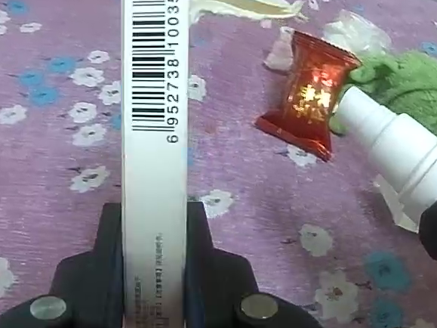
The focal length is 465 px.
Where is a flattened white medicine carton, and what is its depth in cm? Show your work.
Pixel: (154, 75)
Endpoints: (121, 162), (187, 162)
Size in the image = 187 - 121 = 66 px
Actual size ≈ 1.4 cm
Depth = focal length · actual size / size in the image = 465 · 1.4 / 66 = 9.9 cm
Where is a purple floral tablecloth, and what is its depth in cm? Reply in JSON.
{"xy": [7, 196], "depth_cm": 22.7}
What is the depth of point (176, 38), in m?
0.095
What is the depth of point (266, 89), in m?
0.325
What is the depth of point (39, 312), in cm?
7.7
